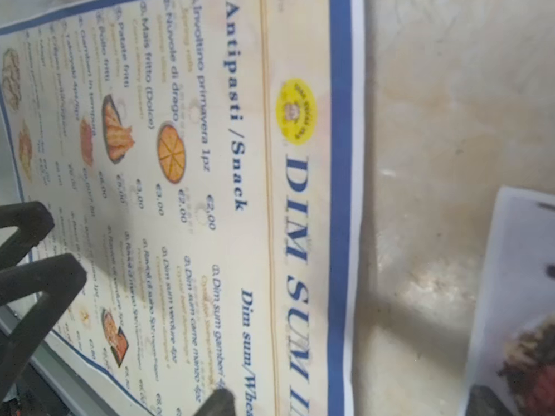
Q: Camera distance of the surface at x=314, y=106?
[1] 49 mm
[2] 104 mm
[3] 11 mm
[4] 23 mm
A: 2
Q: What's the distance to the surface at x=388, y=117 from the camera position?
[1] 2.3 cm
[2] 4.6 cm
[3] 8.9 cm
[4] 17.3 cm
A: 3
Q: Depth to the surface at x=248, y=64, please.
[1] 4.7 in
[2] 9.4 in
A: 1
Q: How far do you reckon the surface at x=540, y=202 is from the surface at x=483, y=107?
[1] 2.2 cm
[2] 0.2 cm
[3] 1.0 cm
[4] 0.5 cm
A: 1
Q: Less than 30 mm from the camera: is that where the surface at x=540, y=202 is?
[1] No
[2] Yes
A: 1
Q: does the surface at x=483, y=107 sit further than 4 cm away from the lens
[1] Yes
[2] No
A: 1
